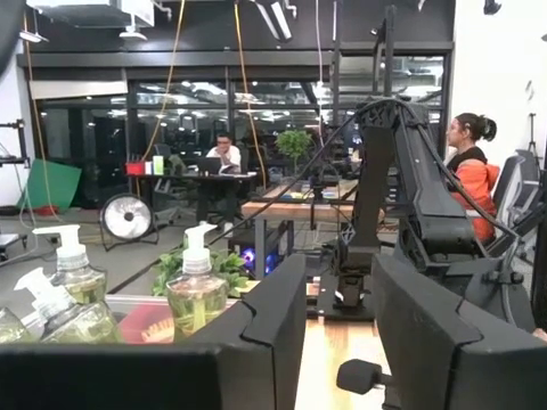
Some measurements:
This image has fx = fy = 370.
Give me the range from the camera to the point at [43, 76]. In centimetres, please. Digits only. 519.9
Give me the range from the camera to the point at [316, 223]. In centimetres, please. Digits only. 201.2
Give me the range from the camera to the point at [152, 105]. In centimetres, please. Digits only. 497.8
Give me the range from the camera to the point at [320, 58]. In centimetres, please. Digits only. 448.2
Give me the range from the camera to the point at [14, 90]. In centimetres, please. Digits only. 508.9
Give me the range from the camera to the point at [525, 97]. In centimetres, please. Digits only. 355.6
